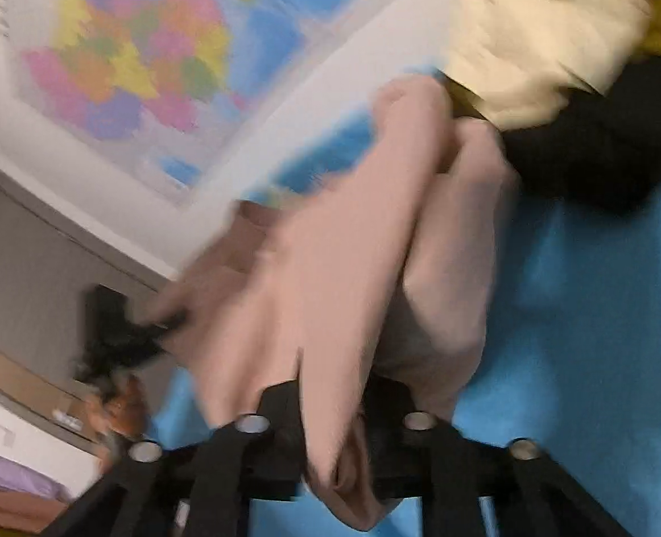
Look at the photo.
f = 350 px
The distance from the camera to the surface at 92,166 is 795 millimeters.
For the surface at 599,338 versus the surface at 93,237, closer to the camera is the surface at 599,338.
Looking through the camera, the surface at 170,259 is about 1347 millimeters away.
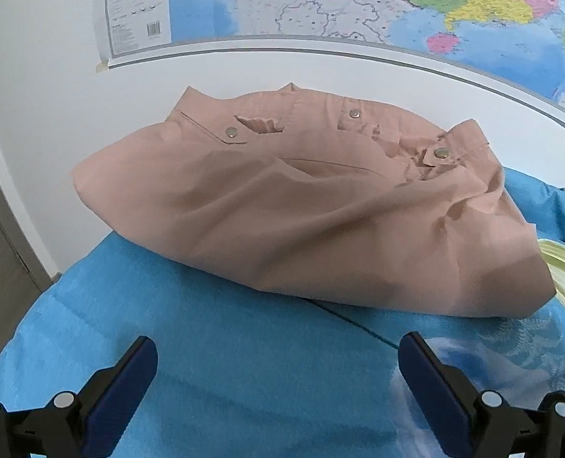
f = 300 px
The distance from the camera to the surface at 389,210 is 228 millimeters.
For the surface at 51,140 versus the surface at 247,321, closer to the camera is the surface at 247,321.
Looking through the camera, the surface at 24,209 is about 834 millimeters away.
